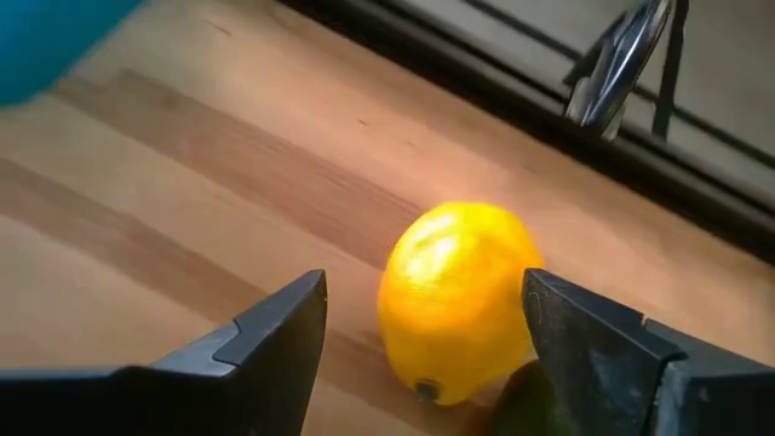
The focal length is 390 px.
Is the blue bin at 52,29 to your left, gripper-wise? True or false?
True.
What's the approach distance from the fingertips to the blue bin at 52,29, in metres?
0.062 metres in the pointing direction.
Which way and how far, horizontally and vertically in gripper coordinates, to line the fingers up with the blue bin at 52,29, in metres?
Shift 0.136 metres left and 0.070 metres up.
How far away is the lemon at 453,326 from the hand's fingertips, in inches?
roughly 0.5 inches
